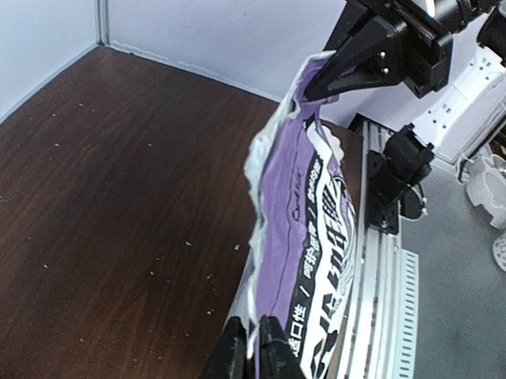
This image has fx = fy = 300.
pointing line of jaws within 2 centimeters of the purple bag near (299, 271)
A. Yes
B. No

B.

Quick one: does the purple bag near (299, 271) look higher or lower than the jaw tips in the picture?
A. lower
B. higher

B.

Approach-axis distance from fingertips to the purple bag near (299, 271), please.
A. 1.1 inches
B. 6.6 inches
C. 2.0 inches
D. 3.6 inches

C.

